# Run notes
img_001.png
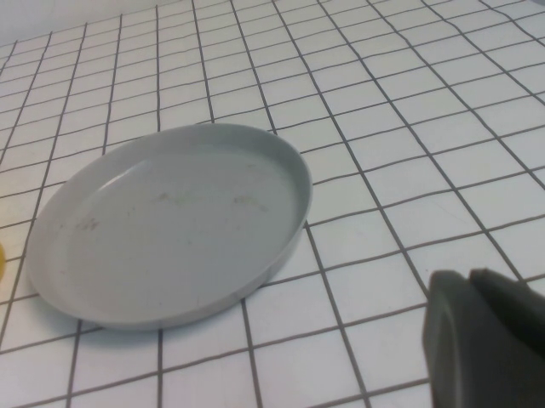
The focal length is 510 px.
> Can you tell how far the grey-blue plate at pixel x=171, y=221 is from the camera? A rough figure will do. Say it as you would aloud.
thirty-six centimetres
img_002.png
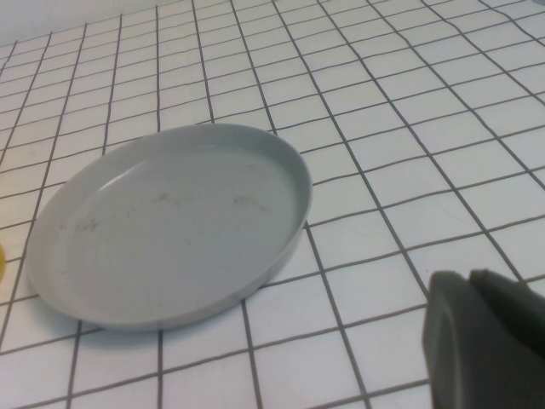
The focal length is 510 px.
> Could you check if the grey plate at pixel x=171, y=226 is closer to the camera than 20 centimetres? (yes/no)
no
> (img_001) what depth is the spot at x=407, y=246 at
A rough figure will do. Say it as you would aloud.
thirty-one centimetres
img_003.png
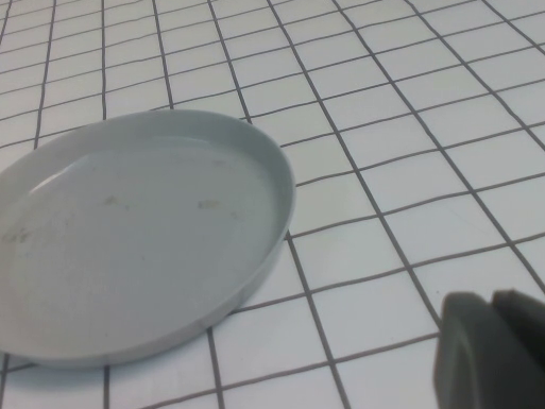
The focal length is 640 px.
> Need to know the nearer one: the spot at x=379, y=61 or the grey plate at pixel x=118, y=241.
the grey plate at pixel x=118, y=241
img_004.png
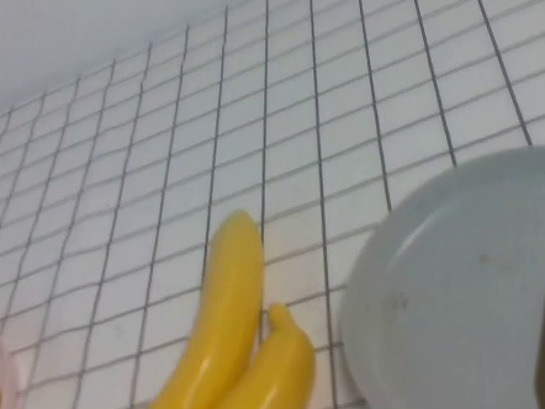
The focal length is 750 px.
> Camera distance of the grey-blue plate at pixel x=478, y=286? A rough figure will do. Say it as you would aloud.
forty-one centimetres
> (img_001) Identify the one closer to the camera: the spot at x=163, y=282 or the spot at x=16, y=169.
the spot at x=163, y=282
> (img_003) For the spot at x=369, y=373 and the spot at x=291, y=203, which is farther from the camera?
the spot at x=291, y=203
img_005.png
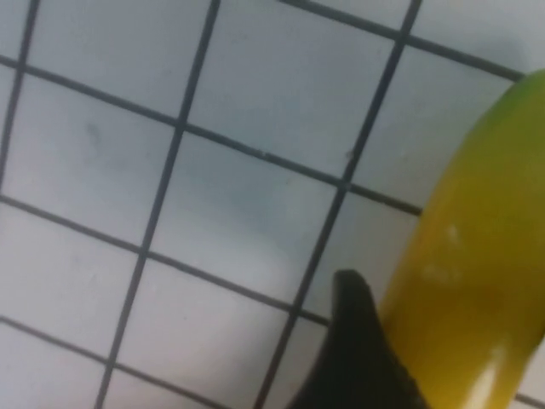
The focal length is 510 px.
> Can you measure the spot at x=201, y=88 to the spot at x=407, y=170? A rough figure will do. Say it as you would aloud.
six centimetres
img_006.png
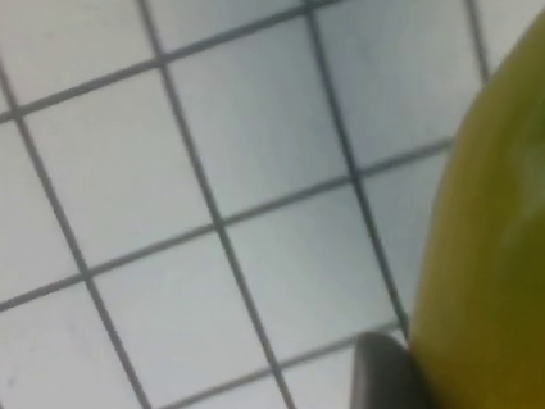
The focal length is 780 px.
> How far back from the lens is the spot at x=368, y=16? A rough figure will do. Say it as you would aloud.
twenty-one centimetres
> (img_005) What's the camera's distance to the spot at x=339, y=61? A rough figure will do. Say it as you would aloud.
fourteen centimetres
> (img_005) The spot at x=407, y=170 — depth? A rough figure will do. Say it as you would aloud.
fourteen centimetres
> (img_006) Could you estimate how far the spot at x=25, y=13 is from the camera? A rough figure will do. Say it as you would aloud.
twenty centimetres
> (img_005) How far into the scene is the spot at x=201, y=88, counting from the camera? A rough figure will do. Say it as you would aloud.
fourteen centimetres
